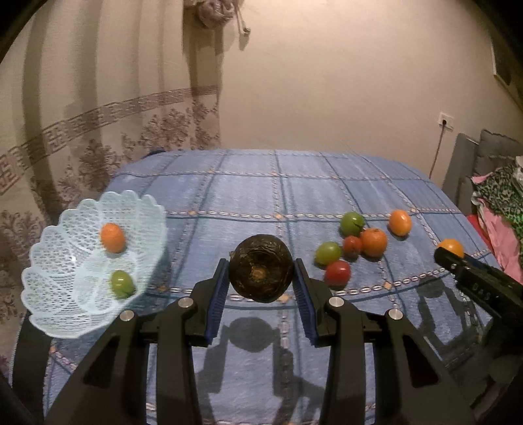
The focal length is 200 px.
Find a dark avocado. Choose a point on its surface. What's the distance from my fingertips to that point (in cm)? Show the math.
Where the fingertips would meet: pixel (259, 266), depth ≈ 13.1 cm
Dark avocado: pixel (262, 266), depth ≈ 11.0 cm
Forward = object depth - fingertip depth = 11.0 - 13.1 = -2.1 cm
Right of the fingertips ≈ 0.2 cm
Down from the fingertips ≈ -0.6 cm
Distance = √(forward² + right² + down²) = √((-2.1)² + 0.2² + (-0.6)²) = 2.2 cm
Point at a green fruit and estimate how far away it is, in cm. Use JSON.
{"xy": [122, 285], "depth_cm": 15.6}
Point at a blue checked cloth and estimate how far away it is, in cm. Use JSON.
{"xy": [260, 372], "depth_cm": 12.7}
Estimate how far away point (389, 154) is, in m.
1.046
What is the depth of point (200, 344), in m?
0.062
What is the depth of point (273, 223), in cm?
27.6
